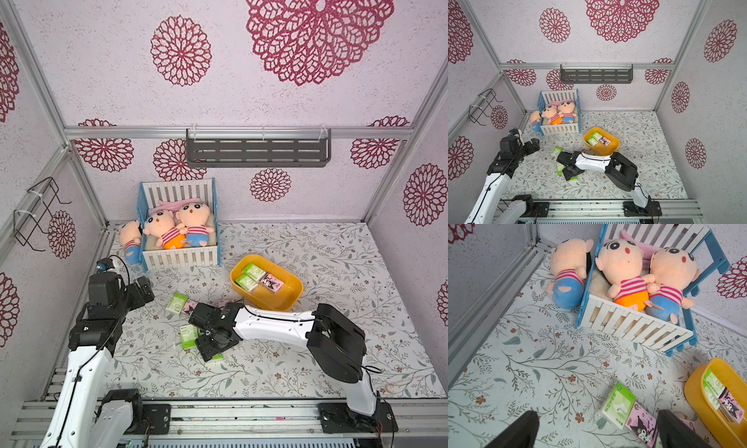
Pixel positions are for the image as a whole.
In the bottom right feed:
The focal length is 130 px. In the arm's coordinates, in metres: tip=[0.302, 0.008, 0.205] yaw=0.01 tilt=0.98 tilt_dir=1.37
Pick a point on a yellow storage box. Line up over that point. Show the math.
Yellow storage box: at (694, 388)
Where the gripper would land: (571, 416)
Error right in the picture ≈ 0.299 m
Error up in the picture ≈ 0.057 m
Picture right, in the arm's axes = (cos(yaw), sin(yaw)) = (cos(0.01), sin(0.01)) = (1.000, 0.010)
Picture up, in the arm's axes = (-sin(yaw), cos(yaw)) = (-0.010, 1.000)
Move = error right · picture right + error up · picture up = 0.299 · (1.000, 0.010) + 0.057 · (-0.010, 1.000) = (0.298, 0.060) m
Target = tip + move = (0.302, 0.008) + (0.298, 0.060) = (0.600, 0.068) m
Distance to move = √(0.298² + 0.060²) = 0.304 m
Lined up already (within 0.02 m)? 0.304 ≥ 0.02, so no
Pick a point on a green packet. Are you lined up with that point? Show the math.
Green packet: at (617, 402)
Where the gripper would land: (571, 416)
Error right in the picture ≈ 0.084 m
Error up in the picture ≈ 0.023 m
Picture right, in the arm's axes = (cos(yaw), sin(yaw)) = (cos(0.01), sin(0.01)) = (1.000, 0.010)
Picture up, in the arm's axes = (-sin(yaw), cos(yaw)) = (-0.010, 1.000)
Move = error right · picture right + error up · picture up = 0.084 · (1.000, 0.010) + 0.023 · (-0.010, 1.000) = (0.084, 0.024) m
Target = tip + move = (0.302, 0.008) + (0.084, 0.024) = (0.386, 0.032) m
Distance to move = √(0.084² + 0.024²) = 0.087 m
Lined up (within 0.02 m)? 0.087 ≥ 0.02, so no
